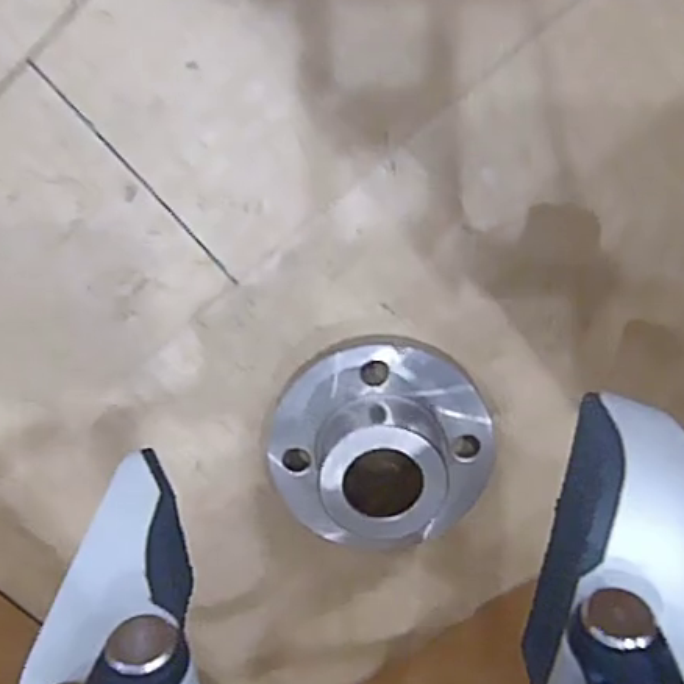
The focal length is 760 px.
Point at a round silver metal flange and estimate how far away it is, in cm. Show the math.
Location: (372, 466)
Endpoints: (267, 443), (494, 443)
Apparent size = 494 - 267 = 227 px
True size ≈ 5.8 cm
Depth = focal length * true size / apparent size = 760 * 5.8 / 227 = 19.4 cm
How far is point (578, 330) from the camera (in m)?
0.190
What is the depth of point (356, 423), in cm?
18.4
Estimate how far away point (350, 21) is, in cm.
15.8
